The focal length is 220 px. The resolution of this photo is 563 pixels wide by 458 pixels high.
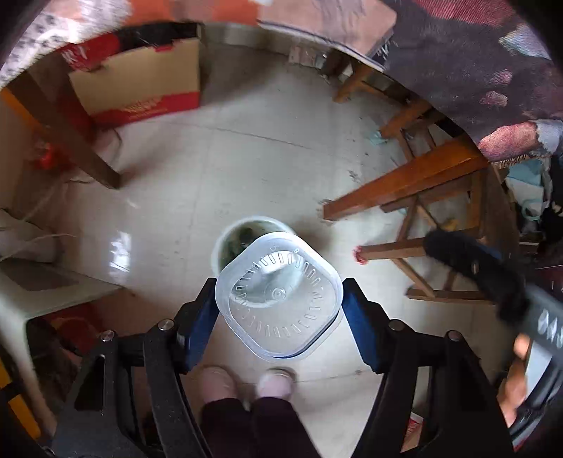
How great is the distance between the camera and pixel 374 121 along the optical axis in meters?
0.810

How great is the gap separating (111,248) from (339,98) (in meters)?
0.952

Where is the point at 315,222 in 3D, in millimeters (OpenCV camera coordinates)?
(103, -15, 651)

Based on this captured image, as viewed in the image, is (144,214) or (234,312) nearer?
(234,312)

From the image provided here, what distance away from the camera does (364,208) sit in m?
0.495

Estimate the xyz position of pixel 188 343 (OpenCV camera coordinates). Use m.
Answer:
(-0.036, 0.045, 0.070)

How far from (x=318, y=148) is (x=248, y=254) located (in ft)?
2.184

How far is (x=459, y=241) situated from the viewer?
0.277ft

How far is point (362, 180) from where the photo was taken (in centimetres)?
73.1

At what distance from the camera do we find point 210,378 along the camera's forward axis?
45.7cm

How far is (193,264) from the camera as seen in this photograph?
0.533 m

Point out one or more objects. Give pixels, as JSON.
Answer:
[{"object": "clear-lidded tub", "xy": [278, 299]}]

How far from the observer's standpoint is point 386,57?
0.299 ft

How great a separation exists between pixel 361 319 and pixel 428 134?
0.960 meters

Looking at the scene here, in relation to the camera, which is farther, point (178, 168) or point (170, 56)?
point (178, 168)

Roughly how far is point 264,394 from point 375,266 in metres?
0.552

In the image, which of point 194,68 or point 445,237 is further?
point 194,68

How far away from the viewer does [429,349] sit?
6.2cm
